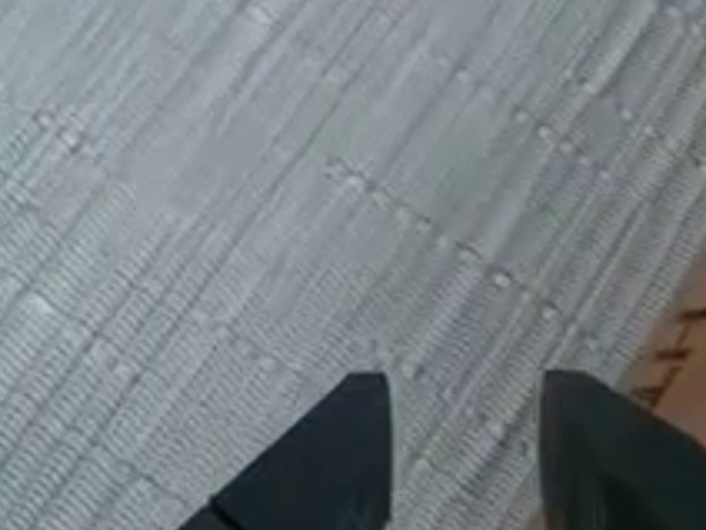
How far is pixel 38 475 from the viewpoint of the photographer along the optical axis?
14.3 cm

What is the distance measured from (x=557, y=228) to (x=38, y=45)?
8.2cm

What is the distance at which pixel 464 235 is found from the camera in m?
0.165

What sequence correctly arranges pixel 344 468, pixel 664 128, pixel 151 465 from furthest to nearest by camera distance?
pixel 664 128, pixel 151 465, pixel 344 468

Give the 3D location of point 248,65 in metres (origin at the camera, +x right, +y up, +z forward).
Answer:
(-0.016, 0.030, 0.159)

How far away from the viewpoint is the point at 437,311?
0.530 ft

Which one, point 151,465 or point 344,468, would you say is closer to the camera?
point 344,468

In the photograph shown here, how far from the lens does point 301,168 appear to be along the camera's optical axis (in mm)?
159

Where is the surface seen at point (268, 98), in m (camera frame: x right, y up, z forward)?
(-0.013, 0.025, 0.159)

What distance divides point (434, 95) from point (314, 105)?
19 millimetres

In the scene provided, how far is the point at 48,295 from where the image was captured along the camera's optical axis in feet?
0.481

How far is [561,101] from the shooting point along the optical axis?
172mm

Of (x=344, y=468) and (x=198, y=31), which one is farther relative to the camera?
(x=198, y=31)

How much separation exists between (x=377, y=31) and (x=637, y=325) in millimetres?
61

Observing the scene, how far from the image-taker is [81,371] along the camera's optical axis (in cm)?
14.6

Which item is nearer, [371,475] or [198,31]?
[371,475]

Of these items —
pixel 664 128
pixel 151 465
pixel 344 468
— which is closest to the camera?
pixel 344 468

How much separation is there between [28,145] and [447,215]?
0.062 meters

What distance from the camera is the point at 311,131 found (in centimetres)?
16.0

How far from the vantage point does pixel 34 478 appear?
143 mm

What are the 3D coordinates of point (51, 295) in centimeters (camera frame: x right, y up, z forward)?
(-4.1, -0.4, 14.7)
